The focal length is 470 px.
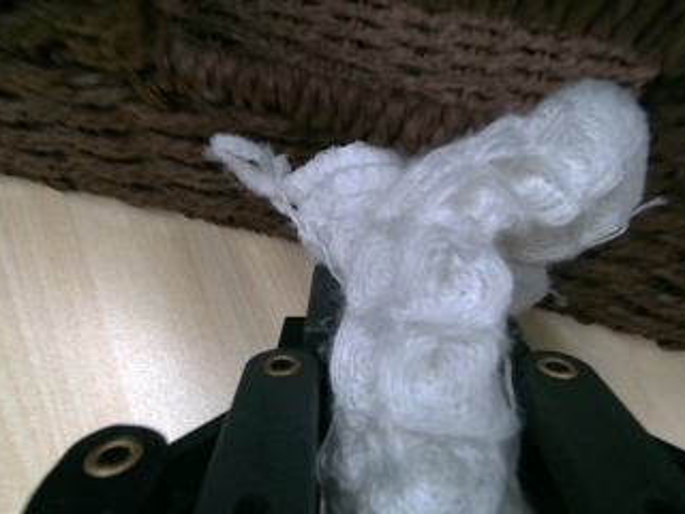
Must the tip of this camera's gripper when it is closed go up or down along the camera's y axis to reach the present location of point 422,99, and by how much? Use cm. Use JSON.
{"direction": "up", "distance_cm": 3.2}

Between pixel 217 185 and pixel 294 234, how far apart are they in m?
0.029

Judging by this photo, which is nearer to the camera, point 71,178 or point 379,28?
point 379,28

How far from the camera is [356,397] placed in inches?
2.54

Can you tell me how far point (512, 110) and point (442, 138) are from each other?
0.035 ft

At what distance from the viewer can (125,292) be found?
140mm

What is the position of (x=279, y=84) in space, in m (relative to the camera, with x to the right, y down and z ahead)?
(-0.011, -0.031, 0.083)

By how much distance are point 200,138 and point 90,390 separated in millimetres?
77

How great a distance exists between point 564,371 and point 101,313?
0.124 m

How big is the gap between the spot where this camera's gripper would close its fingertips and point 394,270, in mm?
44

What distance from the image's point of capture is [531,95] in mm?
62

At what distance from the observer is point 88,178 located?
5.47 inches

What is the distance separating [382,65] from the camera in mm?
76

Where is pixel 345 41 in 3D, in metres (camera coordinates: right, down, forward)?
(0.001, -0.034, 0.074)

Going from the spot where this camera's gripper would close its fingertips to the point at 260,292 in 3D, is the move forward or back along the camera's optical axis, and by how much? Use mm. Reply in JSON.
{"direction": "forward", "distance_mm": 29}

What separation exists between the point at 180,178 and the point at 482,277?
0.091 meters

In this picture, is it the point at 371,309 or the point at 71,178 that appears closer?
the point at 371,309

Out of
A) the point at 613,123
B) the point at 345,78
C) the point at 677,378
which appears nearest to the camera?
the point at 613,123

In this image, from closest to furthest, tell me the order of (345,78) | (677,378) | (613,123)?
(613,123), (345,78), (677,378)

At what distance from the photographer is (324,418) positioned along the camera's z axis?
6.8 centimetres

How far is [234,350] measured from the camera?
134mm

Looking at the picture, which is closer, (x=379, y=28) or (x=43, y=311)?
(x=379, y=28)

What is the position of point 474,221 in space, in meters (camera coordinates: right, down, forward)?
(0.019, -0.005, 0.066)

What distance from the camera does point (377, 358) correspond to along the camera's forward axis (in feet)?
0.211

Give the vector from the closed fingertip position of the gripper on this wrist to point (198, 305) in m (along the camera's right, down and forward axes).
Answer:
(-0.053, 0.008, 0.027)

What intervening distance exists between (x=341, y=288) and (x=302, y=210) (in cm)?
1.6

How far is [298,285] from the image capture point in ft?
0.468
